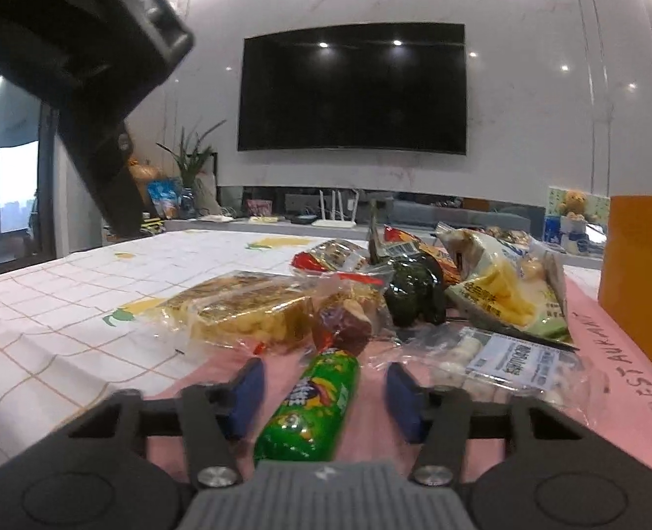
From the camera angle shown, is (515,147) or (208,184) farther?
(208,184)

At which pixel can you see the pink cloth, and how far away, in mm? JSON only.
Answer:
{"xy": [627, 370], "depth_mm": 158}

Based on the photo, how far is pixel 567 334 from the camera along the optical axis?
0.206 meters

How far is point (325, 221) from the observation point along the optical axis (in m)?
1.765

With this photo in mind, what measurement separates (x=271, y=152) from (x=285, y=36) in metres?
0.674

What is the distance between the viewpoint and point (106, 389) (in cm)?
13.8

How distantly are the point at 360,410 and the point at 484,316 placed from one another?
125 millimetres

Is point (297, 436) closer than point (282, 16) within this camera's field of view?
Yes

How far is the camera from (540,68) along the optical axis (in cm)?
141.3

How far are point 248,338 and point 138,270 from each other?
9.57 inches

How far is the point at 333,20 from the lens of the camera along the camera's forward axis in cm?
169.9

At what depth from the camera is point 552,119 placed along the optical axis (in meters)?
1.450

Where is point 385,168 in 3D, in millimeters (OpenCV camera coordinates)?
(297, -481, 1781)

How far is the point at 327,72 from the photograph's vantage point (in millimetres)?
1685

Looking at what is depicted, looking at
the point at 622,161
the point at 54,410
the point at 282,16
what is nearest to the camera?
the point at 54,410

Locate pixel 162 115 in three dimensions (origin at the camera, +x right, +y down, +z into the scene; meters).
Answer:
(-1.103, -1.026, 2.181)

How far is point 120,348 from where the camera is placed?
0.181 metres

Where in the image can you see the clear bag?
(490, 360)

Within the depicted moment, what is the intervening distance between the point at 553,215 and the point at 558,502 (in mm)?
1843
